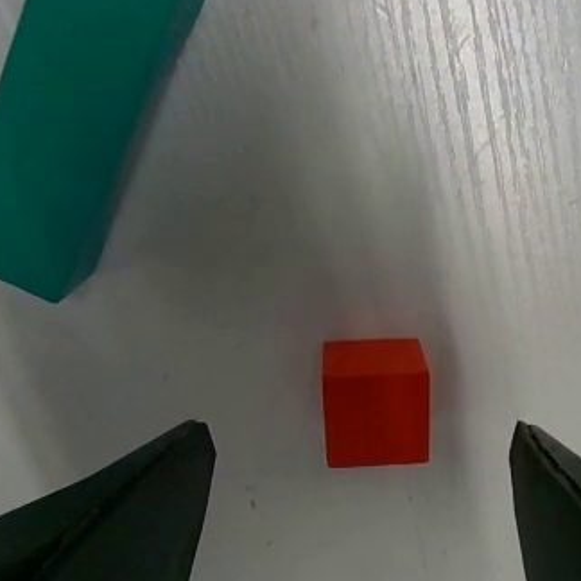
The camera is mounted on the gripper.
**In a left-right mirrored copy of the photo, which side of the teal bar at (x=112, y=8) is the red cube at (x=375, y=381) on, left or right?
(a) right (b) left**
b

**If a plate must go to the left of both the red cube at (x=375, y=381) and the teal bar at (x=112, y=8) in the image, which one must it go beside, the teal bar at (x=112, y=8) or the red cube at (x=375, y=381)?
(a) the red cube (b) the teal bar**
b

